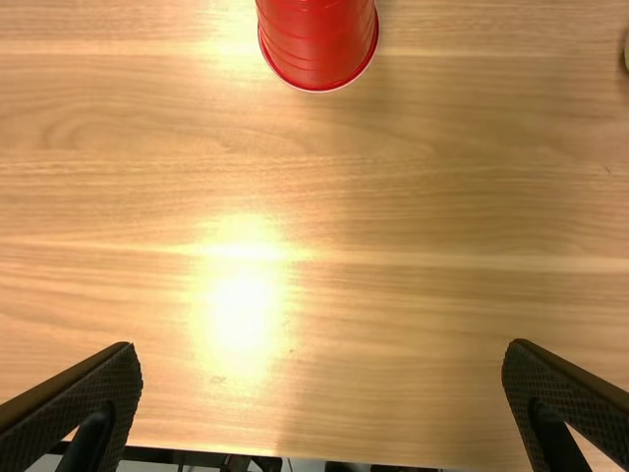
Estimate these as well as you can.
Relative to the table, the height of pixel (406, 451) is 0.0 centimeters.
